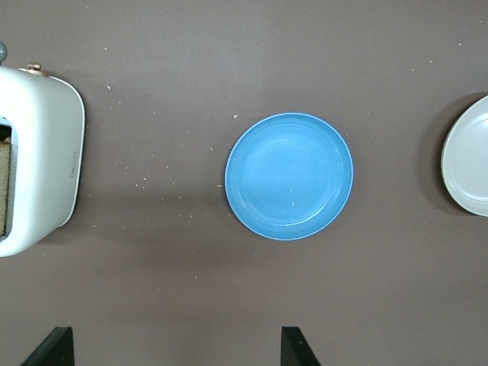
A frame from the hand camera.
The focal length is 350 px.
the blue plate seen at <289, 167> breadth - 19.8 centimetres
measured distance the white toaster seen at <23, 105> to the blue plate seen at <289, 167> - 38.0 centimetres
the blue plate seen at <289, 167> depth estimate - 55.5 centimetres
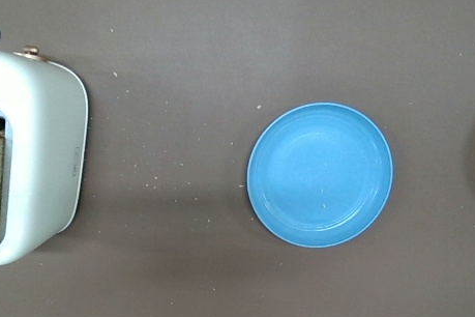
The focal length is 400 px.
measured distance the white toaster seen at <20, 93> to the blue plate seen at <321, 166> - 38.0 centimetres
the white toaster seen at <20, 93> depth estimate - 38.3 centimetres
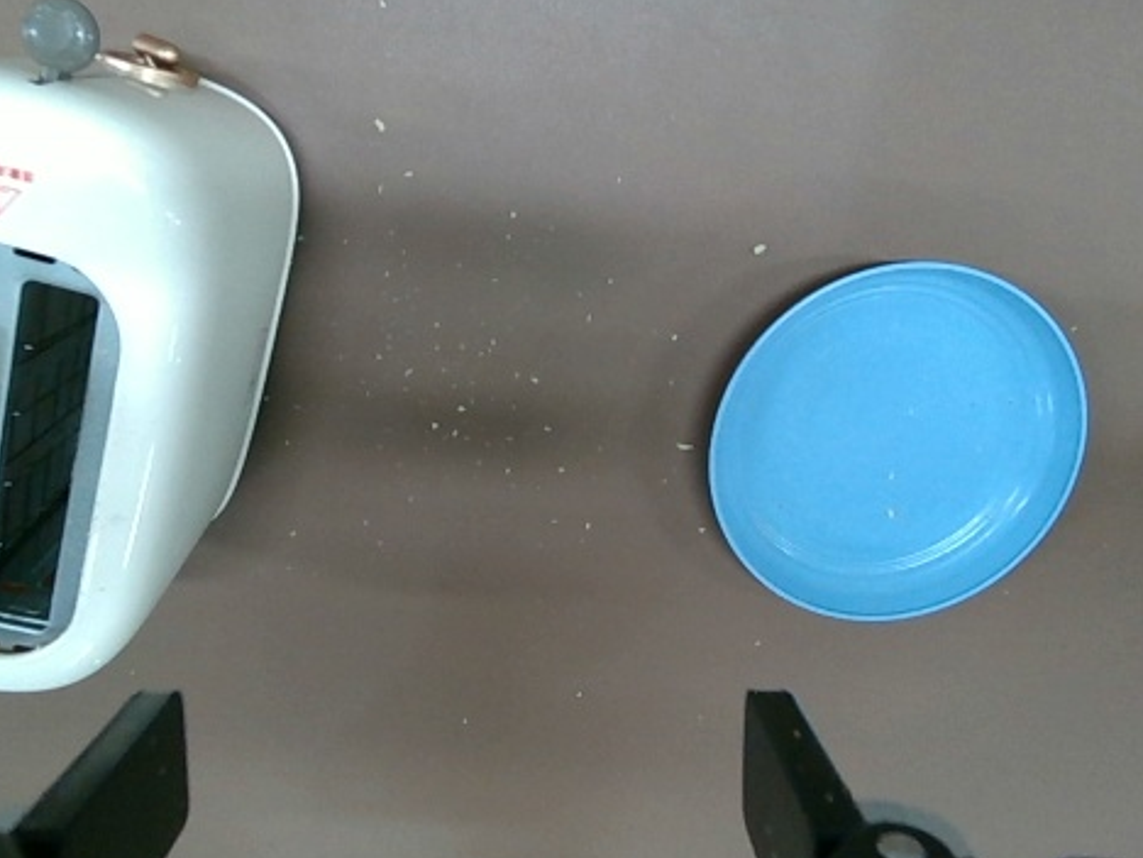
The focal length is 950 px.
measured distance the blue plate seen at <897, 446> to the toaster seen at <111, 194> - 40.2 centimetres
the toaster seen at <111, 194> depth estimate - 29.7 centimetres
